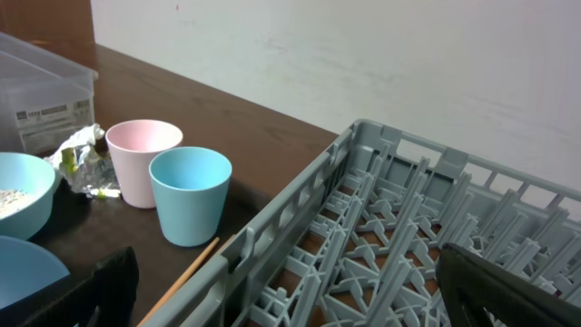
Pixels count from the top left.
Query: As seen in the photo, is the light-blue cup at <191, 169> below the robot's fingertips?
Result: no
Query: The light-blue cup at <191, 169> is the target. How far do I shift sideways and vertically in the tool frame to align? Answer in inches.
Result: 4.1 to the left, 2.7 down
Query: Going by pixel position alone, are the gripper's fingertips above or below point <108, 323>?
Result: above
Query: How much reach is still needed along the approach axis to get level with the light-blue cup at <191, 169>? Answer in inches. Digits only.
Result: 8.4
